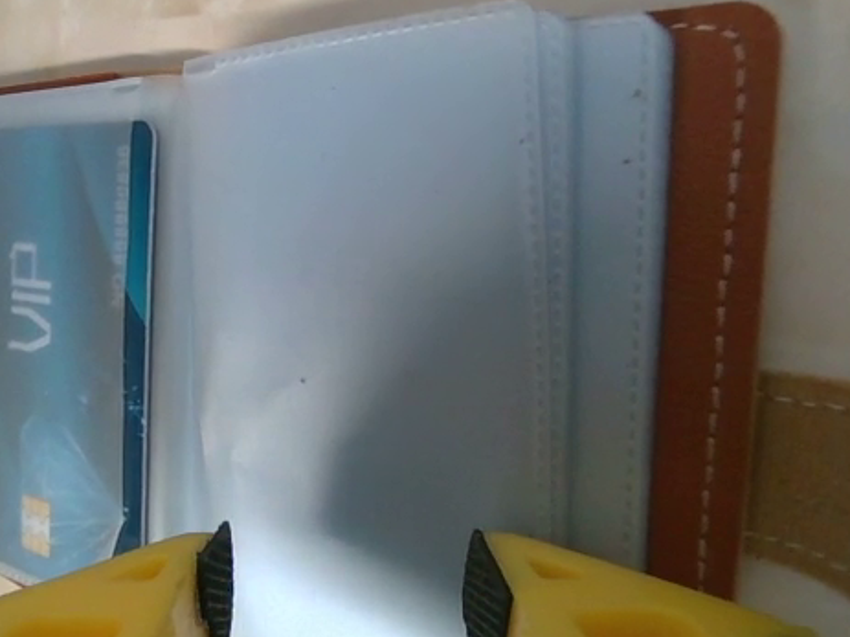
how far r the fingers from the blue VIP card near (54, 201) Distance is 8.2 centimeters.
